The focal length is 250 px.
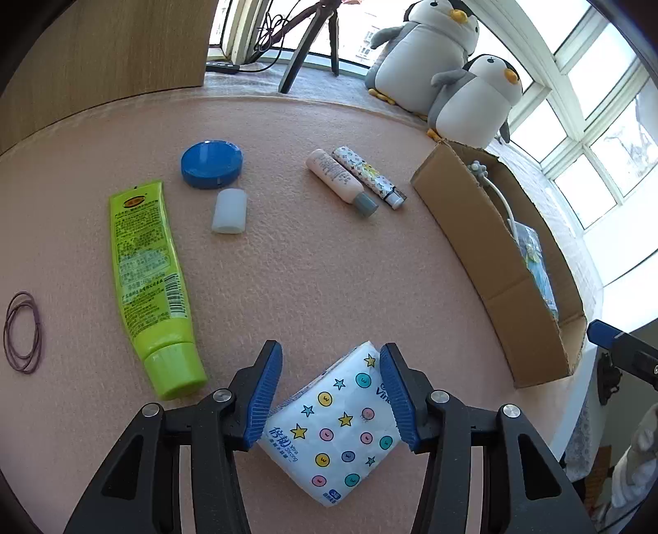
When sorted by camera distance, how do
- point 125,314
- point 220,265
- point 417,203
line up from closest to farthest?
point 125,314
point 220,265
point 417,203

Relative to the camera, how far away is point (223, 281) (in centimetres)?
14.1

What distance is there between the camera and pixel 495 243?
0.600ft

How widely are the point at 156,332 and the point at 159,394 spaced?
1.12 inches

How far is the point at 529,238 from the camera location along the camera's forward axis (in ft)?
0.756

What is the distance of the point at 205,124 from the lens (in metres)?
0.196

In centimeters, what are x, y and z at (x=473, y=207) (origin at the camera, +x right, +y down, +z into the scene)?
(12.7, -6.5, 19.3)

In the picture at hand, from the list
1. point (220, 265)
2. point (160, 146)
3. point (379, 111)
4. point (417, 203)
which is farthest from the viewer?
point (379, 111)

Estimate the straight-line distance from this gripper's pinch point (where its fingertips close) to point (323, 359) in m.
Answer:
0.016

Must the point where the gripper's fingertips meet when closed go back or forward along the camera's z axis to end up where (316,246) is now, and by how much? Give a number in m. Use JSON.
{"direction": "forward", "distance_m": 0.044}

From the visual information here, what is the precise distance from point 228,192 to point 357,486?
20.3cm

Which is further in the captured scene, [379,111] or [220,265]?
[379,111]

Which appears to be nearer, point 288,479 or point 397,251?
point 288,479

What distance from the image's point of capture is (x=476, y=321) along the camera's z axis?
7.86 inches

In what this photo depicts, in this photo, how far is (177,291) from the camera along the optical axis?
113 millimetres

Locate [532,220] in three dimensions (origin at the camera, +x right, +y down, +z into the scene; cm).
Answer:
(28.4, -8.5, 26.4)

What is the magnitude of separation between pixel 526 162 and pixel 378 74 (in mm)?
950

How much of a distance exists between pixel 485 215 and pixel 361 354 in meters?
0.162

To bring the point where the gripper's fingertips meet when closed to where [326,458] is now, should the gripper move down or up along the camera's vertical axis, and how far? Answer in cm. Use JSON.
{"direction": "down", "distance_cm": 4.6}

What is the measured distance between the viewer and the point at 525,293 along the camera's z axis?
0.165 m

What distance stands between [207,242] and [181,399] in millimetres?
96

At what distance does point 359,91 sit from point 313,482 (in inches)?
20.41

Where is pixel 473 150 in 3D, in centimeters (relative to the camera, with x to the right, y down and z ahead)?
(17.4, -15.8, 24.1)

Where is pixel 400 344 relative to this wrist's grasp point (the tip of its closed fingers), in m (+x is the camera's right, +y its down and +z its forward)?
(0.048, 0.009, 0.032)

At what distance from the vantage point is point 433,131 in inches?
13.99

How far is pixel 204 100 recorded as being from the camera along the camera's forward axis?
214 millimetres

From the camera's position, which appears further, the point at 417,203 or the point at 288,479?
the point at 417,203
